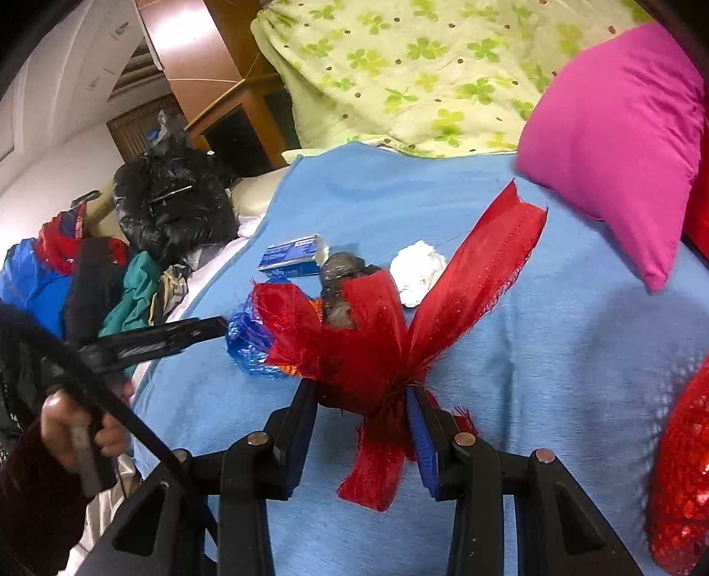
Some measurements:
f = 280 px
[INFO] the blue blanket at pixel [557, 355] z-depth: 164 millimeters
[INFO] nearest to cam (the red ribbon bow at pixel [389, 328]|point [150, 198]): the red ribbon bow at pixel [389, 328]
[INFO] nearer the camera, point [502, 149] or point [359, 487]: point [359, 487]
[INFO] point [235, 479] range from camera: 54 millimeters
[INFO] less depth (point [506, 326] vs point [212, 300]): point [506, 326]
